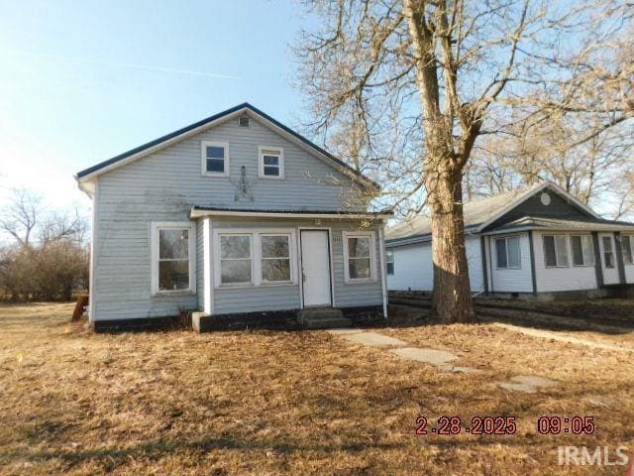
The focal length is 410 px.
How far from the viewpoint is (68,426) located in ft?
13.7

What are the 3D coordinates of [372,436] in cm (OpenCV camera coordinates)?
(51, 182, 372)

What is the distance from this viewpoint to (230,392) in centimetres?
515

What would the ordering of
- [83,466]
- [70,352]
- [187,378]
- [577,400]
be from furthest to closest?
[70,352]
[187,378]
[577,400]
[83,466]

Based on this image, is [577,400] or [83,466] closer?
[83,466]

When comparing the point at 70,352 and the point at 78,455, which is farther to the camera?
the point at 70,352

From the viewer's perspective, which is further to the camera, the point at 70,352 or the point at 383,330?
the point at 383,330

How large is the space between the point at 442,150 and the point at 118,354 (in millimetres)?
8056

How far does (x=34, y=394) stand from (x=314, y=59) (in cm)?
1025

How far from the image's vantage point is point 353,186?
42.4 ft

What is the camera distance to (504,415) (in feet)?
13.6

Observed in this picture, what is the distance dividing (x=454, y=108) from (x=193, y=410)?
26.0ft

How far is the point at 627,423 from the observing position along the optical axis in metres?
3.89

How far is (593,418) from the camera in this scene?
4027 millimetres

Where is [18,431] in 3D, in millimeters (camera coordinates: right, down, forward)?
(-2998, 1944, 4066)

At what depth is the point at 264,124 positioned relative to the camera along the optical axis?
13.2m

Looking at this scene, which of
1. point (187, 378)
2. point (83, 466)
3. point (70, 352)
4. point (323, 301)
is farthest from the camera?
point (323, 301)

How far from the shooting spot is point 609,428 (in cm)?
379

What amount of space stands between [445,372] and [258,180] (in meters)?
8.83

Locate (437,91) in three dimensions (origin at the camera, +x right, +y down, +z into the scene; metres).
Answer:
(3.21, -3.90, 10.80)

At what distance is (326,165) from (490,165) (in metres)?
5.15

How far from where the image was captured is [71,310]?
1866 centimetres

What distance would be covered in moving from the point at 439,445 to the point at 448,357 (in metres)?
3.46
